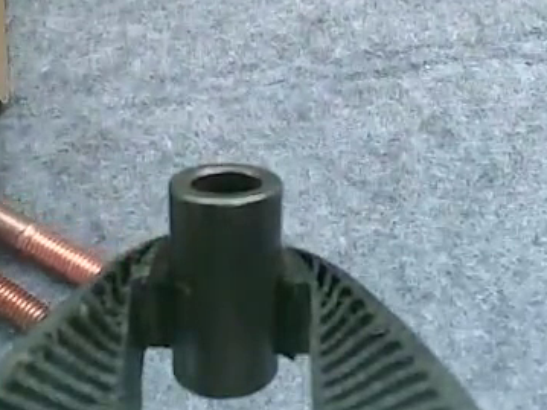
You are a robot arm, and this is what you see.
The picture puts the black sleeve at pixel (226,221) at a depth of 0.11 meters.
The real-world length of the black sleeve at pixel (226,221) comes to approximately 0.04 meters.
